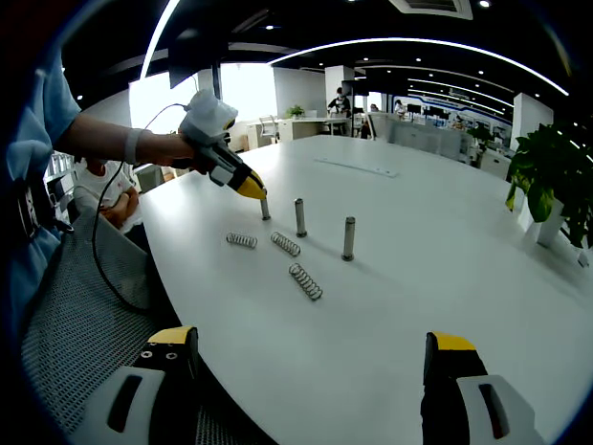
Pick the nearer of point column 251, row 300 and point column 253, row 77.
point column 251, row 300

Next, the distance between point column 251, row 280 and point column 356, row 116. Use centimetres. Just the number.
412.6

Please verify whether the lens is less than 9 cm from point column 473, row 275.
No

I want the one farther from the camera, point column 251, row 280 or point column 402, row 218.
point column 402, row 218

Has point column 166, row 94 got more than 600 cm of space between it and the camera?
No

So how far away from us is point column 356, row 116 in this picture (centimetres)? Just the number.
351.3

How far do you reckon point column 402, row 218 is from point column 253, row 77 (centimetres)? Just the number.
497.1

